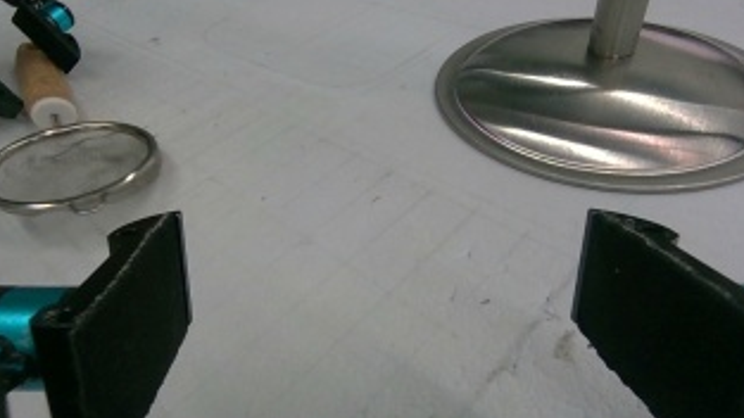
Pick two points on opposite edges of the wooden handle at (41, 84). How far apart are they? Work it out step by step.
Physical span ≈ 2.2 cm
Opposite edges: (23, 90), (66, 78)
Span in the image = √((66 − 23)² + (90 − 78)²) = 45 px
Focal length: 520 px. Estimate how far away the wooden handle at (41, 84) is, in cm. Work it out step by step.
Distance from the camera = focal length × physical span ÷ span in the image = 520 × 2.2 ÷ 45 = 25.4 cm
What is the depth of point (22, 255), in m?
0.198
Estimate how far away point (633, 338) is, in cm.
8.4
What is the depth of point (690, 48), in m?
0.225
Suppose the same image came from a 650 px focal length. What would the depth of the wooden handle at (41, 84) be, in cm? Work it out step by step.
Distance from the camera = focal length × physical span ÷ span in the image = 650 × 2.2 ÷ 45 = 31.8 cm
